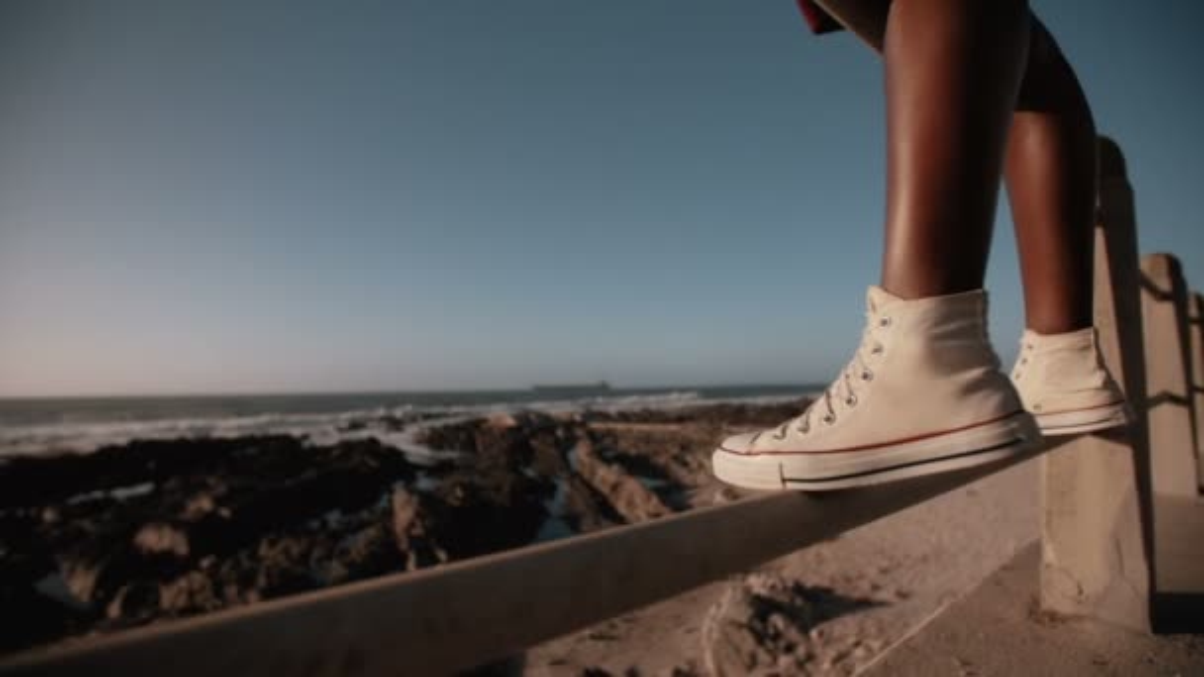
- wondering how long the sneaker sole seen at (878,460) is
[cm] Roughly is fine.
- 26 centimetres
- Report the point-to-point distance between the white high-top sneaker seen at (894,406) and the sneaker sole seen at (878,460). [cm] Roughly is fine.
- 5 centimetres
